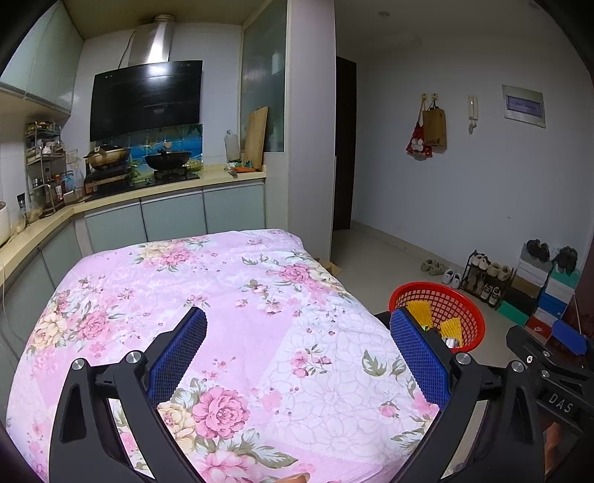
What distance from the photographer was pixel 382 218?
2365mm

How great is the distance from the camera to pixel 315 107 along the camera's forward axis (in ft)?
3.45

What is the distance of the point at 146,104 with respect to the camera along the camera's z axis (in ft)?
3.59

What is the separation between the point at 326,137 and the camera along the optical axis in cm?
115.3

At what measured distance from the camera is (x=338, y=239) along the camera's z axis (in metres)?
2.39

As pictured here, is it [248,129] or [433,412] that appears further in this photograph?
[248,129]

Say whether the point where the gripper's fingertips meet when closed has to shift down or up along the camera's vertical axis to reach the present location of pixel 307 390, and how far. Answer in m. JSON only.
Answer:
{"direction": "down", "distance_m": 0.126}

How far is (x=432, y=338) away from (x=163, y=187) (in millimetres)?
1289

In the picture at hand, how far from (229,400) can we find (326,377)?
0.376ft

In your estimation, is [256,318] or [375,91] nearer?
[256,318]

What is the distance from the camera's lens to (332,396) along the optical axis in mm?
212

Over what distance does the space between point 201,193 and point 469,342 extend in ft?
4.28

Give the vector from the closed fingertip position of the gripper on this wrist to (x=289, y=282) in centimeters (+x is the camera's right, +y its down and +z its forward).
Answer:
(-1.3, 3.1, 29.0)

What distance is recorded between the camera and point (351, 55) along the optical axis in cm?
187.9

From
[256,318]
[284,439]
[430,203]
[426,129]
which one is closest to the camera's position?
[284,439]

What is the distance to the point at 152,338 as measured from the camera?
27.2cm

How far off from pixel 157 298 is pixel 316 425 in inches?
13.42

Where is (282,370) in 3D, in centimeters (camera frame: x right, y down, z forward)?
(-1.7, 14.8, 24.7)

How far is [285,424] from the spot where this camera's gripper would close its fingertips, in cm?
15.2

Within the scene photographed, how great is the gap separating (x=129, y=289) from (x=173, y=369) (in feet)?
1.38

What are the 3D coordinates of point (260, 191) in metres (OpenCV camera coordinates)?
(-0.225, -0.336, 1.356)

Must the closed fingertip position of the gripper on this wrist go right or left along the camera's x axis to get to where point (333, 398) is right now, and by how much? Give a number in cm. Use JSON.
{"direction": "right", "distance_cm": 4.0}

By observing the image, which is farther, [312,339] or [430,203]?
[430,203]

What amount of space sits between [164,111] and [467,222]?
8.208 feet

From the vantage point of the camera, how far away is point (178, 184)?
109.3 centimetres

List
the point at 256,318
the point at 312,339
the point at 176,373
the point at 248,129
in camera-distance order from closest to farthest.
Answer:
the point at 176,373 < the point at 312,339 < the point at 256,318 < the point at 248,129

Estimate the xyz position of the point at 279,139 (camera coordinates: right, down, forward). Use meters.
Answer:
(-0.095, -0.572, 1.133)
